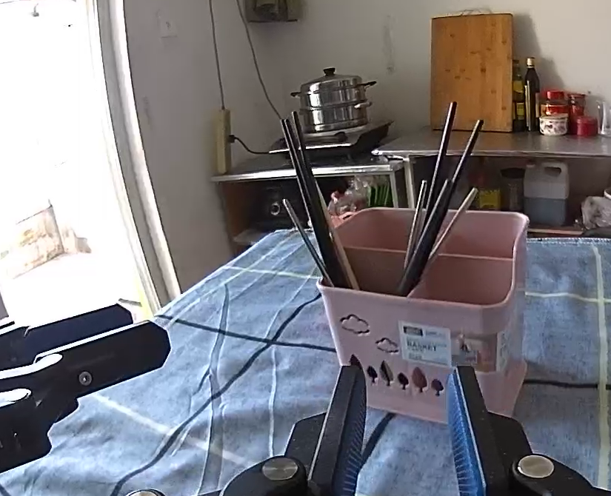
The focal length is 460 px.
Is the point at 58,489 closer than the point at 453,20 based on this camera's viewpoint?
Yes

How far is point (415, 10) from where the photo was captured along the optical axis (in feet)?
5.025

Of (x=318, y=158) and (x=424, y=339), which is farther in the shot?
(x=318, y=158)

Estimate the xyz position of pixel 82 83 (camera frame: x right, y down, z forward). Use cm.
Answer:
(-82.5, -57.9, 142.4)

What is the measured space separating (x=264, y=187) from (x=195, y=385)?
1.353 metres

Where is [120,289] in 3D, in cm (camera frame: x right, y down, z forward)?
(-100.7, 21.0, 231.0)

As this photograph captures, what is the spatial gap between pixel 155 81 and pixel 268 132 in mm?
586

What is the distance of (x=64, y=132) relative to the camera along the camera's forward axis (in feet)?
9.428

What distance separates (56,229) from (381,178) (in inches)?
136.07

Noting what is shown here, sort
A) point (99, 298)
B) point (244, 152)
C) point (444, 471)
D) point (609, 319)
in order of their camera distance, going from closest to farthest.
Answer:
point (444, 471)
point (609, 319)
point (244, 152)
point (99, 298)

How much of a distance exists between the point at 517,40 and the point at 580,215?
2.204 ft

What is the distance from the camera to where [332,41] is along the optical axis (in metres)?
1.744

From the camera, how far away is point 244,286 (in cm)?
62.9

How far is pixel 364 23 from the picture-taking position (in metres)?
1.649

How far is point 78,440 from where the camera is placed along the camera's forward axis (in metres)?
0.378

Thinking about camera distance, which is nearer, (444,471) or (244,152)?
(444,471)

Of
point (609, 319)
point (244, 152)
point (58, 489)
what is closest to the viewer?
point (58, 489)

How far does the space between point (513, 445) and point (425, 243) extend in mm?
238

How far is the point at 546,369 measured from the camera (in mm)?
341

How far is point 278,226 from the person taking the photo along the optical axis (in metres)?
1.712

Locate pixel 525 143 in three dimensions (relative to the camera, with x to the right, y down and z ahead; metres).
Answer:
(0.650, -0.326, 1.236)

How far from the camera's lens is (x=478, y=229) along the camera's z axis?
1.123 ft

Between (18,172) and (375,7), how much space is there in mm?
3070
